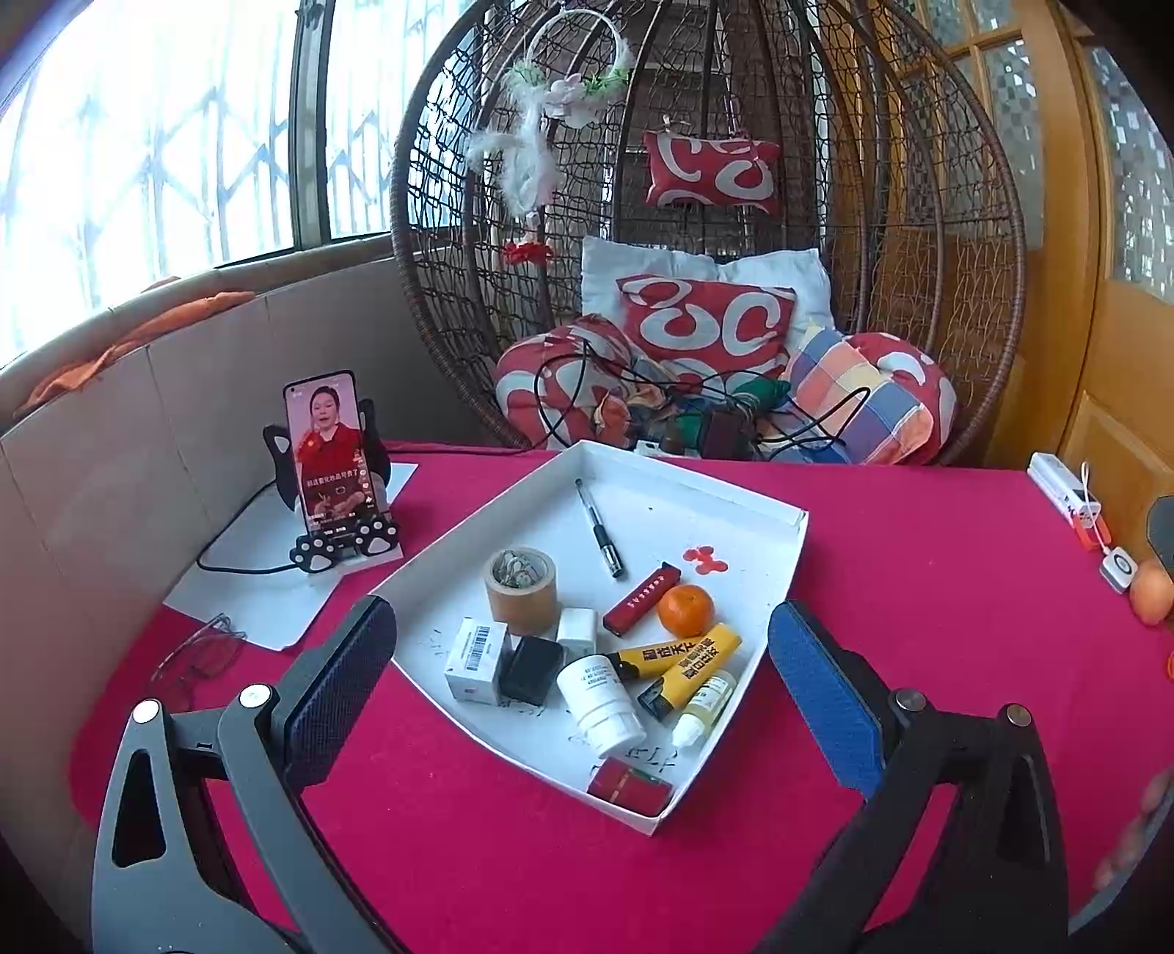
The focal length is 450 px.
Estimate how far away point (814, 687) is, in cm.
8.2
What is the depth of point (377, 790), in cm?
20.8
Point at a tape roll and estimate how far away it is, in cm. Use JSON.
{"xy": [522, 591], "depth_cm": 29.7}
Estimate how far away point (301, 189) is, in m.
0.564
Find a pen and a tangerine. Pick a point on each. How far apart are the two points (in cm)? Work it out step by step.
Pen: at (598, 528), depth ≈ 41.4 cm
Tangerine: at (684, 610), depth ≈ 30.3 cm
Difference in the image plane ≈ 7.4 cm
Depth difference = 41.4 − 30.3 = 11.1 cm
Distance = √(difference in the image plane² + depth difference²) = √(7.4² + 11.1²) = 13.3 cm
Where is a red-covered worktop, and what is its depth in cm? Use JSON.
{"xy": [918, 588], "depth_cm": 32.7}
